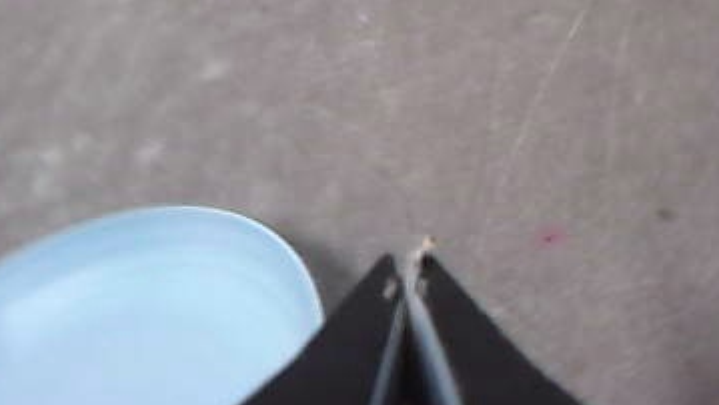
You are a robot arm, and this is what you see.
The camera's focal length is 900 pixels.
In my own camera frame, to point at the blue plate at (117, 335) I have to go down.
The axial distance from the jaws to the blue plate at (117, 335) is 160 mm.
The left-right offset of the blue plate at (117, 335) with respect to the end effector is 104 mm left.
